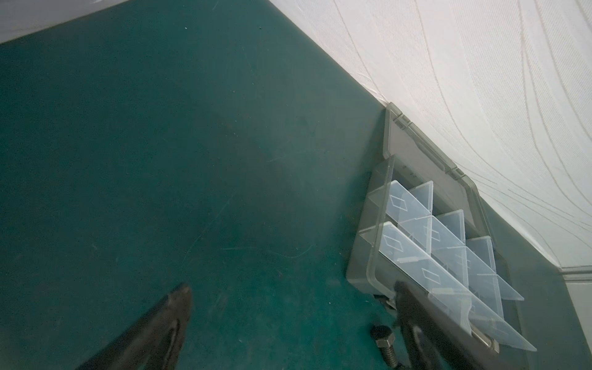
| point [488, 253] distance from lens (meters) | 0.33 |
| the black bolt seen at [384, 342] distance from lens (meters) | 0.23 |
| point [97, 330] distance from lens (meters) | 0.14 |
